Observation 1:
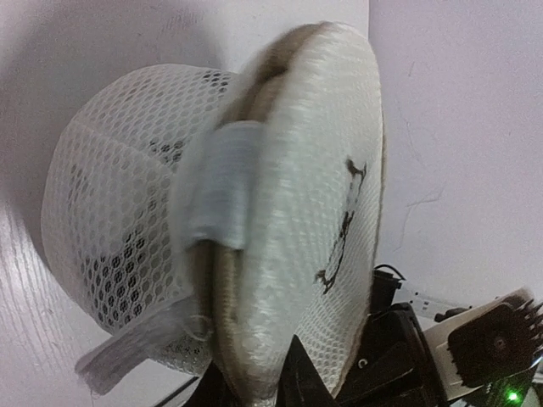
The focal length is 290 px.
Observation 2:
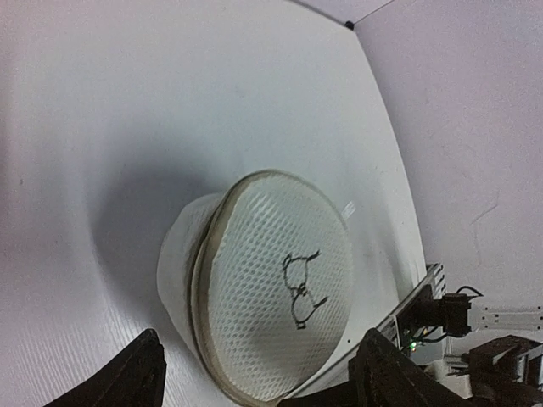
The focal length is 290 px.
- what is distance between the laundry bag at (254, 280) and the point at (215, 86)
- Best guess: 286 mm.
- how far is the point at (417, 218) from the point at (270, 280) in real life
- 678 mm
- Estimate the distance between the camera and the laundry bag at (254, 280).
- 166 mm or so.
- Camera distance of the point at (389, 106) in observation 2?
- It's roughly 727 mm from the lens.
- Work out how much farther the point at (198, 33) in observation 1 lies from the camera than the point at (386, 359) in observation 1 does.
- Approximately 43 mm.
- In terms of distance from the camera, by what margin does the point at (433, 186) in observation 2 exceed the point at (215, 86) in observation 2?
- The gap is 304 mm.
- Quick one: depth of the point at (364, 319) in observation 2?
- That's 459 mm.
